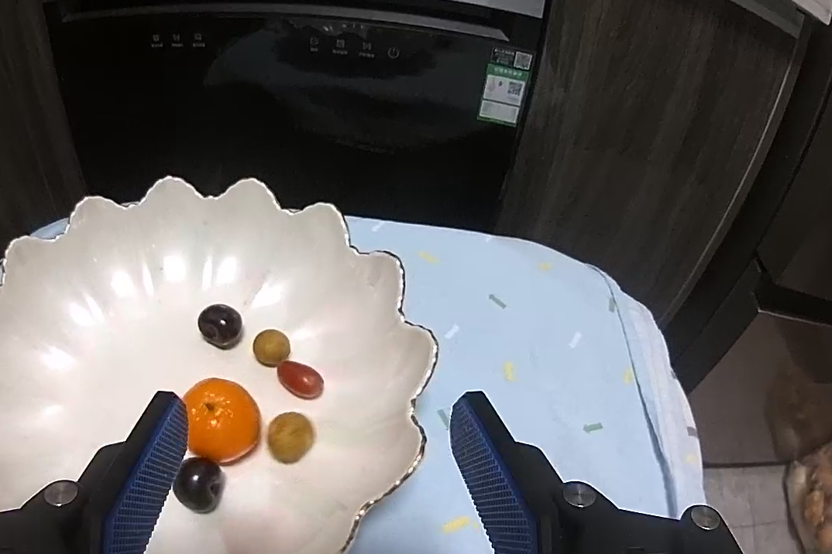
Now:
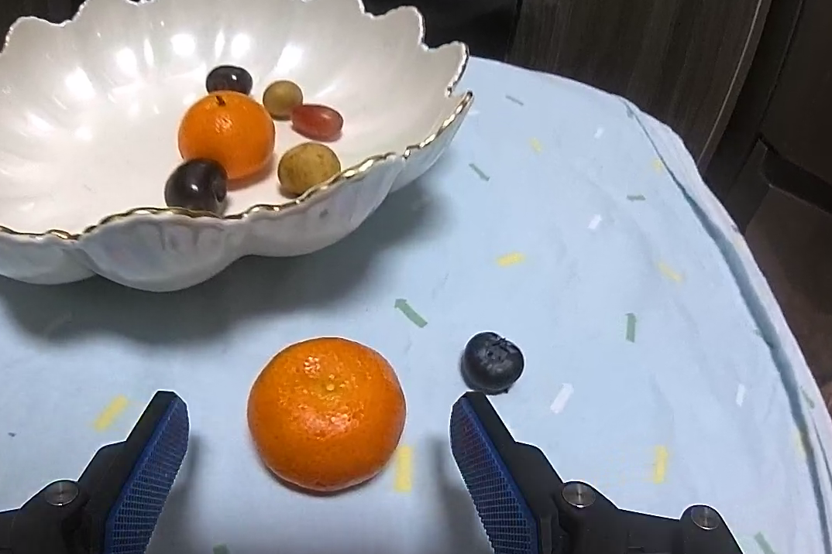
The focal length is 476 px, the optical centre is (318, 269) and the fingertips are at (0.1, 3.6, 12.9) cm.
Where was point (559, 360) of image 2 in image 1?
out of view
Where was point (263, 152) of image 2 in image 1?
[251, 444]
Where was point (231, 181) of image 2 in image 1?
[223, 466]
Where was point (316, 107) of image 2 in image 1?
[300, 366]
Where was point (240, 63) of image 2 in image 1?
[229, 295]
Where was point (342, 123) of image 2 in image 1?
[323, 383]
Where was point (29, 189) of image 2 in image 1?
[56, 445]
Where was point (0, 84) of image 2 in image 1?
[9, 321]
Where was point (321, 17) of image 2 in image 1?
[307, 248]
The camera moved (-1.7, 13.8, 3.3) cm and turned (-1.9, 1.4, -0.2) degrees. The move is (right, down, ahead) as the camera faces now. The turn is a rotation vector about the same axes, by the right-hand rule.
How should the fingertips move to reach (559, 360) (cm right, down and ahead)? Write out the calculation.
Same point in image 1: out of view, so can't triangulate
Estimated depth ≈ 16.1 cm
Right of the camera ≈ 9.1 cm
Down from the camera ≈ 3.4 cm
Offset = (right, down, depth) − fingertips = (9.1, 3.4, 16.1) − (0.1, 3.6, 12.9) = (9.0, -0.2, 3.2) cm
If I closed now, would that point be between the fingertips? no
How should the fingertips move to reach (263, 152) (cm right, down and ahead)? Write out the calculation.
Same point in image 1: (251, 444)
Lens distortion: small
Without the rotation = (251, 444) rotated by (1.9, -1.4, 0.2) degrees = (239, 427)
Shift in y = 427 − 152 = 275 px
Pixels from centre = 427 − 269 = 158 px
Depth = (focal length × move down − pixels from centre × move ahead) / shift = (476 × 13.8 − 158 × 3.3) / 275 = (6568.8 − 521.4) / 275 = 6047.4 / 275 = 22.0 cm
Right of the camera ≈ -2.6 cm
Down from the camera ≈ -5.6 cm
Offset = (right, down, depth) − fingertips = (-2.6, -5.6, 22.0) − (0.1, 3.6, 12.9) = (-2.7, -9.2, 9.1) cm
If I closed now, would that point be between the fingertips? no
